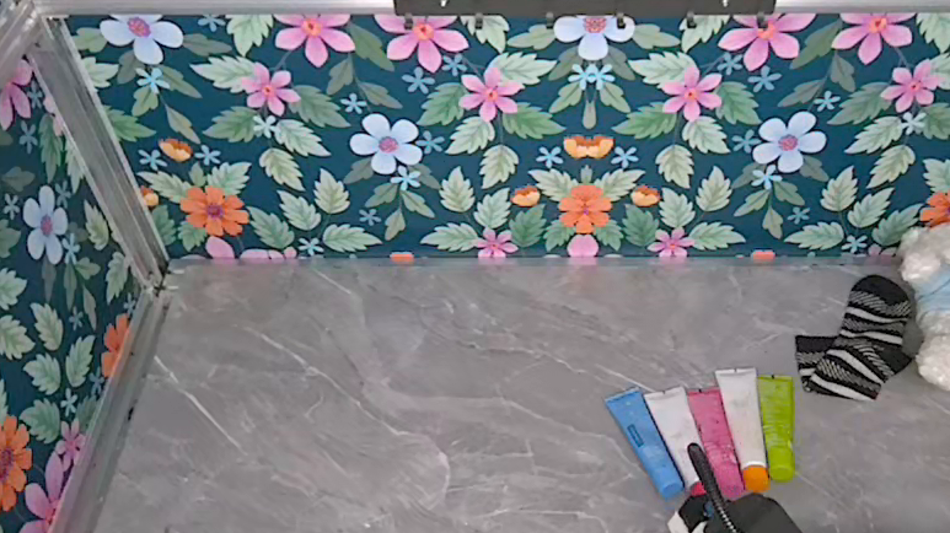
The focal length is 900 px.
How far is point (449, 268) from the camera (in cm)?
123.4
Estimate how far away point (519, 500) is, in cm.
99.6
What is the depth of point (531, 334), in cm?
114.5
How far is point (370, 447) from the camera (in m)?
1.04
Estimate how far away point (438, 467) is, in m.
1.03
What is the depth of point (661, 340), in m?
1.14
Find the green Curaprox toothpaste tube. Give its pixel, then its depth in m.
(778, 392), 1.080 m
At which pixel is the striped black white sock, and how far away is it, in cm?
(879, 333), 111.9 cm
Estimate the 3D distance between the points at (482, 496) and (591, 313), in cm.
29.8
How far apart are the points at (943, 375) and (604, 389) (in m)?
0.38
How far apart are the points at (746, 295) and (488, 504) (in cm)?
45.4
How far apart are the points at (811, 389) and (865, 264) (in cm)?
27.6
